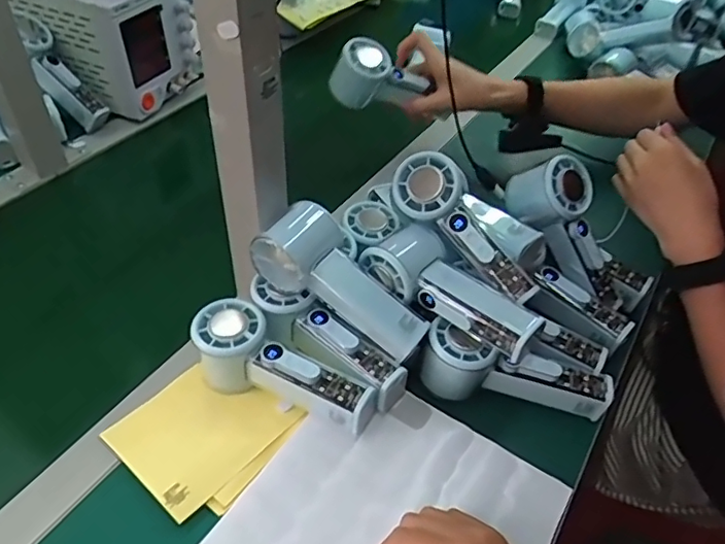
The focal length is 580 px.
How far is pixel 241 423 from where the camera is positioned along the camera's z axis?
0.460m

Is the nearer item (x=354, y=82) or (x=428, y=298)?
(x=428, y=298)

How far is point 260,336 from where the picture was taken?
0.456 metres

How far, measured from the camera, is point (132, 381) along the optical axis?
1023mm

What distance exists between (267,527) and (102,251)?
1.892 ft

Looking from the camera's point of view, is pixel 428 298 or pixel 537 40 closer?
pixel 428 298

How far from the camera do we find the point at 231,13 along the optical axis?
0.354 meters

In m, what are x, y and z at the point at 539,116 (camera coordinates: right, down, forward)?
(0.208, -0.183, 0.680)

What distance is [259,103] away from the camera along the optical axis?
1.327 feet

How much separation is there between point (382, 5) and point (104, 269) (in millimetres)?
662

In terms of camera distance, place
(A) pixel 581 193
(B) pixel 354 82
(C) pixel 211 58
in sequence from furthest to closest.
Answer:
(B) pixel 354 82, (A) pixel 581 193, (C) pixel 211 58

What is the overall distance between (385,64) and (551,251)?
281mm

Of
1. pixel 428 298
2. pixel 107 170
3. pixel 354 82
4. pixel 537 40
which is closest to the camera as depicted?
pixel 428 298

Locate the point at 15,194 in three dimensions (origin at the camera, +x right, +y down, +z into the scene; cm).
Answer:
(-38.9, -8.7, 64.8)

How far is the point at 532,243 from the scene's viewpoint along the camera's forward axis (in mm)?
514

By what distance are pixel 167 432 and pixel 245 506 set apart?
0.300 feet

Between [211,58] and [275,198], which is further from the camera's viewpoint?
[275,198]

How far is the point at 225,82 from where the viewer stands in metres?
0.390

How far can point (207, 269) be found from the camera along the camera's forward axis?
0.844 meters

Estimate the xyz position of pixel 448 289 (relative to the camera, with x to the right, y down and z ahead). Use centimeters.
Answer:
(6.9, 1.4, 46.2)

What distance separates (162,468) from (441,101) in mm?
481

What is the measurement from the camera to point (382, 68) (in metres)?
0.645

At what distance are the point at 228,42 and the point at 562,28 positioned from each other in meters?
0.795
